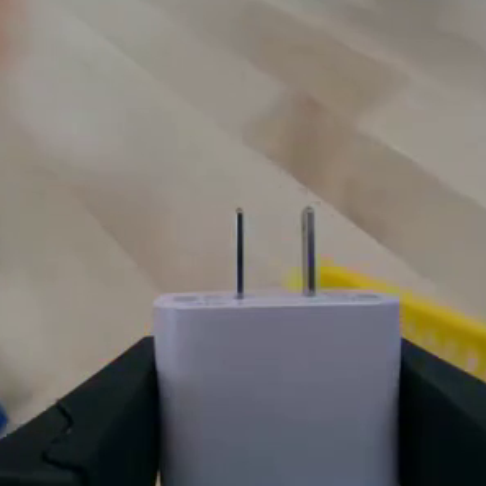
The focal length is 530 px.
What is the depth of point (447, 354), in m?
0.178
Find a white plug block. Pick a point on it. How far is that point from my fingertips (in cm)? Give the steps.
Where the fingertips would meet: at (278, 359), depth ≈ 10.9 cm
White plug block: at (279, 413), depth ≈ 8.3 cm
Ahead = object depth - fingertip depth = 8.3 - 10.9 = -2.6 cm
Right of the fingertips ≈ -0.2 cm
Down from the fingertips ≈ 0.4 cm
Distance = √(ahead² + right² + down²) = √((-2.6)² + (-0.2)² + 0.4²) = 2.6 cm
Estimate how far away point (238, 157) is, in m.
0.298
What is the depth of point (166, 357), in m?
0.087
